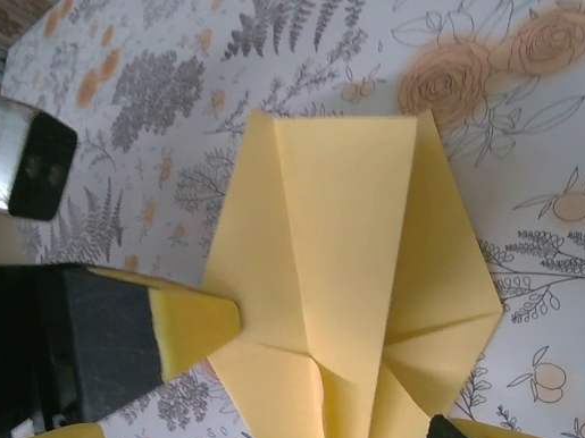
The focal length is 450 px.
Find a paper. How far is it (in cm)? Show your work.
Location: (345, 255)
Edges: (243, 327), (492, 331)
Apparent span = √((492 − 243)² + (331 − 327)²) = 249 px
Physical span ≈ 9.7 cm
Distance from the camera = focal length × physical span ÷ apparent span = 450 × 9.7 ÷ 249 = 17.5 cm
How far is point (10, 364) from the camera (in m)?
0.16
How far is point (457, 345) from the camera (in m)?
0.17
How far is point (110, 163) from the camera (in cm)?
38.0
